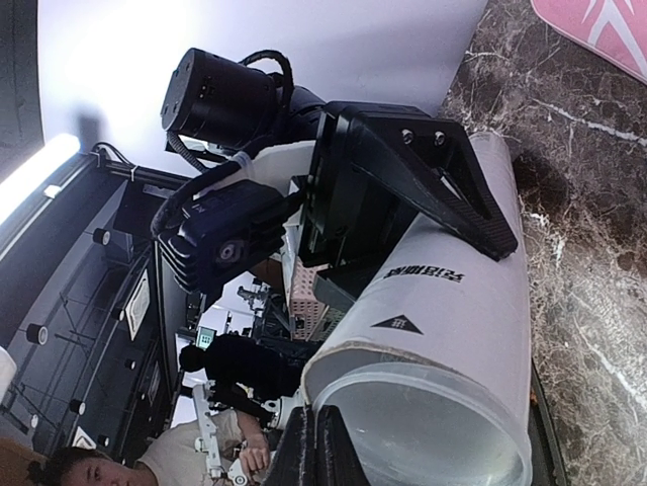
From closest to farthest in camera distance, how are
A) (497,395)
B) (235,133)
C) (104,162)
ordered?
(497,395) < (235,133) < (104,162)

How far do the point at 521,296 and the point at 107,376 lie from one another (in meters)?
4.94

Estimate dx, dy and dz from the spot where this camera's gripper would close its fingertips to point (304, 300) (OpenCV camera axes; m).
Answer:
(-0.020, 0.073, 0.667)

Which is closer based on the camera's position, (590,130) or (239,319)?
(590,130)

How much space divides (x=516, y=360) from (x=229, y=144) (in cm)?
19.6

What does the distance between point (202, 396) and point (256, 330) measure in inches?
108.32

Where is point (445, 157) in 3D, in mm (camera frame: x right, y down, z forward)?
(63, -42, 156)

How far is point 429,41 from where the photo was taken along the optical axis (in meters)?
0.56

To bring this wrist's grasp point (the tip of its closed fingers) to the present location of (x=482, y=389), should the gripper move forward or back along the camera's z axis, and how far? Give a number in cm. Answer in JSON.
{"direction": "back", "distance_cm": 2.4}

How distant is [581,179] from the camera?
0.836 feet

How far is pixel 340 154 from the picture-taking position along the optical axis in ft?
0.51

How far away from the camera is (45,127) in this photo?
0.69 metres

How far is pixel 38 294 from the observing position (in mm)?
2710

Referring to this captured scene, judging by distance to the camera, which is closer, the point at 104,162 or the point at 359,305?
the point at 359,305

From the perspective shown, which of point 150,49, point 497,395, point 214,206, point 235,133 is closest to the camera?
point 497,395

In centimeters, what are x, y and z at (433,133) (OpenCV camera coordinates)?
(5.4, -5.0, 14.6)

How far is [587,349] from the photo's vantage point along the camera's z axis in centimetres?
21.2

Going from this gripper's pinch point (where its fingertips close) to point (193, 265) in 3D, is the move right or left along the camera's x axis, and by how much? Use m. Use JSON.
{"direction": "left", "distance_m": 0.047}

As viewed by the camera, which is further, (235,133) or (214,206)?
(235,133)

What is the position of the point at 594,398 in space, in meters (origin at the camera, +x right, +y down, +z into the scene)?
(0.218, 0.120, 0.189)

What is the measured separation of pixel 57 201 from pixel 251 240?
680 millimetres

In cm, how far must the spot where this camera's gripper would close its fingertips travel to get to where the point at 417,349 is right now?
3.9

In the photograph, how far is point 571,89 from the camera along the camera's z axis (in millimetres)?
273

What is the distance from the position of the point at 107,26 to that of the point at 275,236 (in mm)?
734

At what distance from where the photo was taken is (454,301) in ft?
0.31

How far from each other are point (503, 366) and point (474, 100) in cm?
52.3

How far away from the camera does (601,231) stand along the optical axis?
0.739 ft
